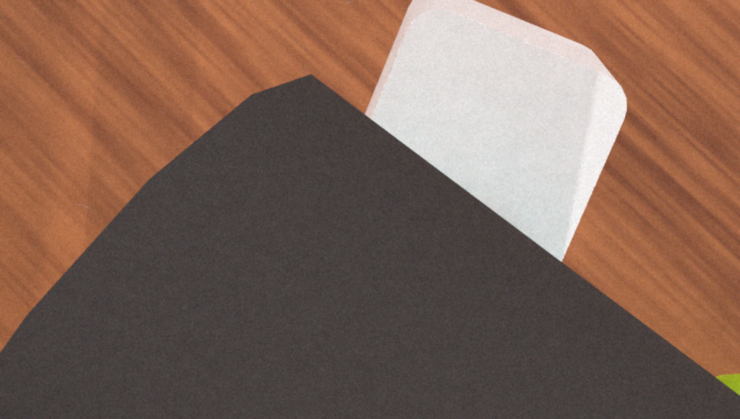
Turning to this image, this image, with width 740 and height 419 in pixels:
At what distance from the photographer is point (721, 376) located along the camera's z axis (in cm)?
64.3

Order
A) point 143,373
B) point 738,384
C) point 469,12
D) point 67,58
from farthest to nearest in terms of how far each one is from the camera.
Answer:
point 67,58 > point 738,384 > point 469,12 > point 143,373

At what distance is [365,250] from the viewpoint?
21.4 cm

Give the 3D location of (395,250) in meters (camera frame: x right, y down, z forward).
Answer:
(0.003, 0.005, 0.215)

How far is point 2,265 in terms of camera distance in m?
0.685

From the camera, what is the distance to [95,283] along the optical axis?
0.204 m

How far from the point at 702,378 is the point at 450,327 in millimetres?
39

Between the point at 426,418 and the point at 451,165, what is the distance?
0.556 feet

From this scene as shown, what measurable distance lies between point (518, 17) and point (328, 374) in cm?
55.0

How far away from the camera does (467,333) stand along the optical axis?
0.692ft

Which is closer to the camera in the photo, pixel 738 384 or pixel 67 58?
pixel 738 384

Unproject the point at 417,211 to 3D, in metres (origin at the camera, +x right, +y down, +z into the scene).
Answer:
(0.006, 0.000, 0.222)

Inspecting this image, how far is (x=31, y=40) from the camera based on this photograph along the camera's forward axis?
718 millimetres

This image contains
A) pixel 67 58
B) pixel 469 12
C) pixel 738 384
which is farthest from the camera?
pixel 67 58

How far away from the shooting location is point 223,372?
202 mm

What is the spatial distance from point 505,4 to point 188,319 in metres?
0.552

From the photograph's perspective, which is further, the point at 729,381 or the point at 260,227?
the point at 729,381

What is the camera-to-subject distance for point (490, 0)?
742mm

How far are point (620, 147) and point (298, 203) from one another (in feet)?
1.710

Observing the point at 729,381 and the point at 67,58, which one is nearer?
the point at 729,381

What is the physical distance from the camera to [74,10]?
72.4 cm

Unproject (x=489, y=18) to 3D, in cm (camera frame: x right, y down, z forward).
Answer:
(2.5, -4.0, 38.2)

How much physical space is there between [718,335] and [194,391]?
52.3cm
